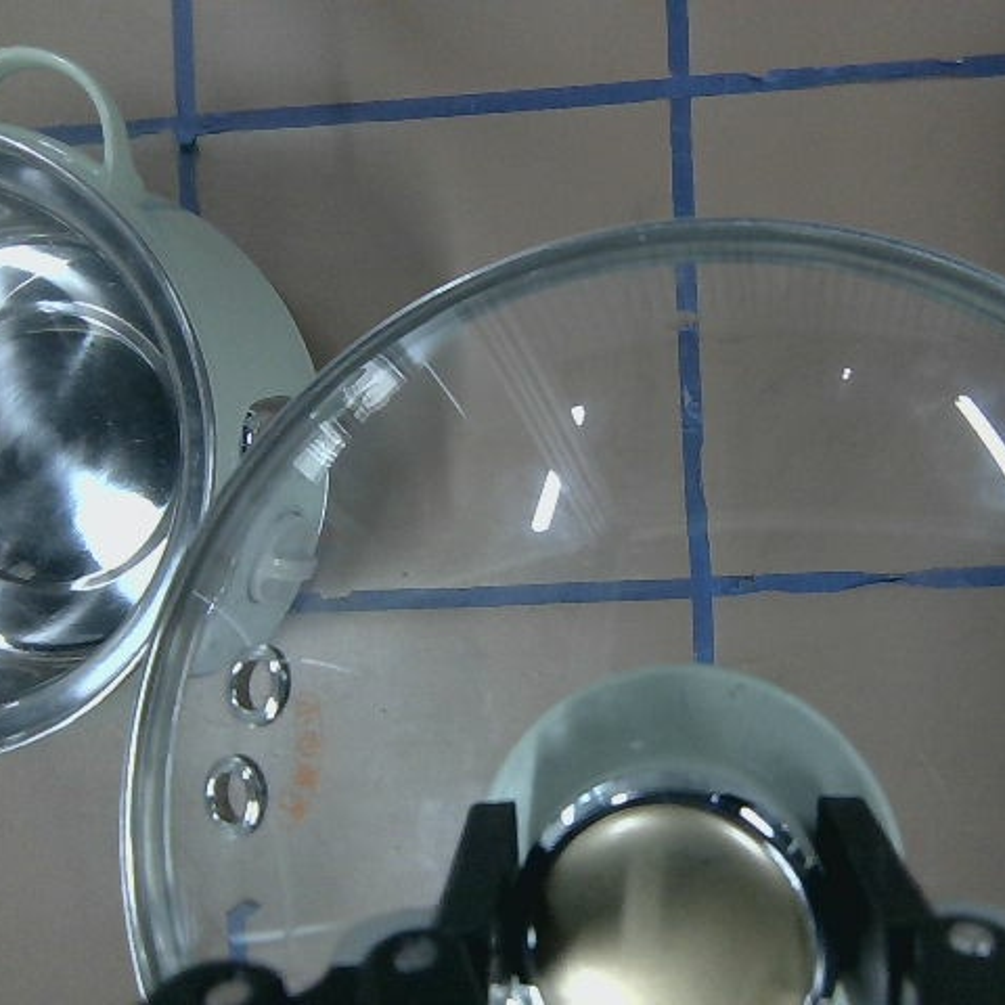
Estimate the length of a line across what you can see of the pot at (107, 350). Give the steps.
Actual size ≈ 21.3 cm
Edge pixels: (115, 107), (115, 685)
Size in the image = 685 - 107 = 578 px
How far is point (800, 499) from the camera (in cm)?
45.8
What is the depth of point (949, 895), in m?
0.468
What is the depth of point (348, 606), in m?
0.414
